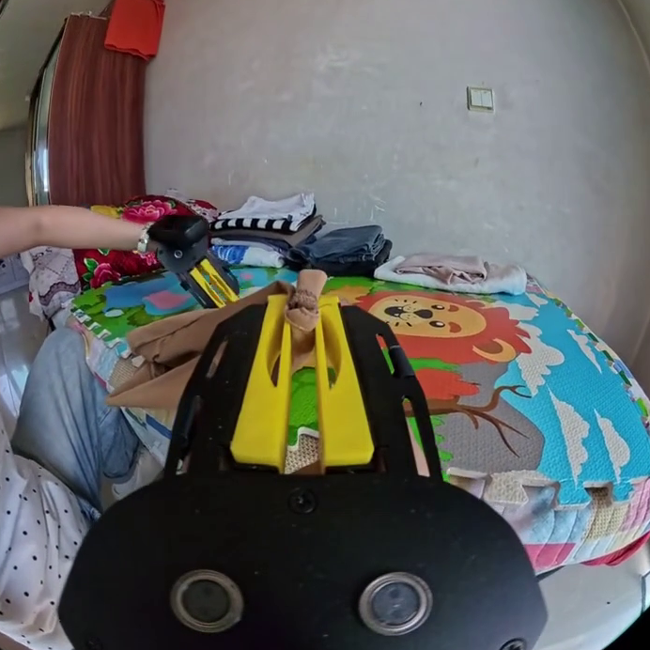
range to the spot at (85, 423) (inches) ... 17.0
depth at the spot at (488, 207) (inches) ... 36.9
the spot at (111, 288) camera depth (inches) ... 29.2
depth to the spot at (454, 226) (inches) ... 40.6
line length the spot at (488, 207) to the spot at (322, 147) (inches) ... 31.6
the spot at (436, 272)/the spot at (162, 140) closer to camera ... spot at (436, 272)
